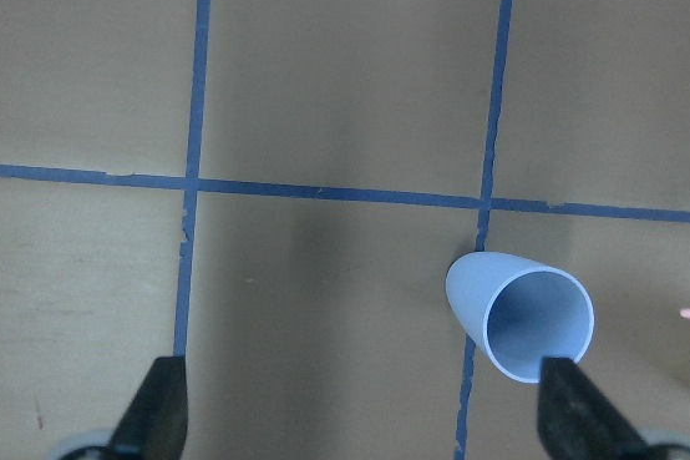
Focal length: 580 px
The approach-axis offset between the TCP and the cup near (524, 309) is 0.29m.
The lateral shift required before the jaws line up with the cup near (524, 309) is 0.15m right.
